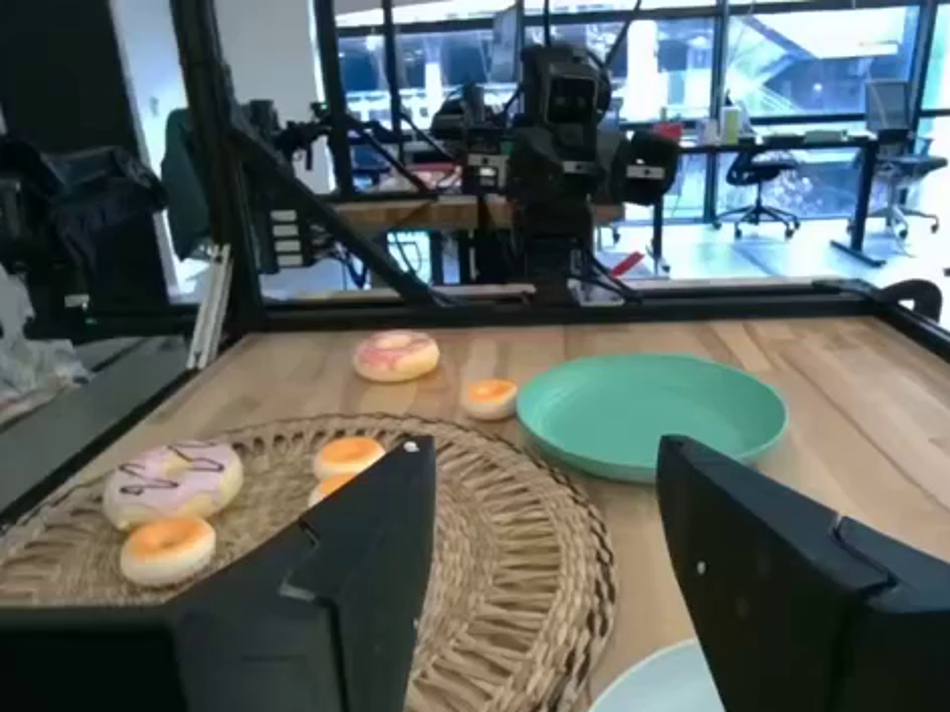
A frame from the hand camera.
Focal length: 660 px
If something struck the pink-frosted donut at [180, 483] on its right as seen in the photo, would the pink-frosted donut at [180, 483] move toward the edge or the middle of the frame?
The edge
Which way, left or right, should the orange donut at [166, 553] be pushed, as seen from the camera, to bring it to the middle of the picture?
Right
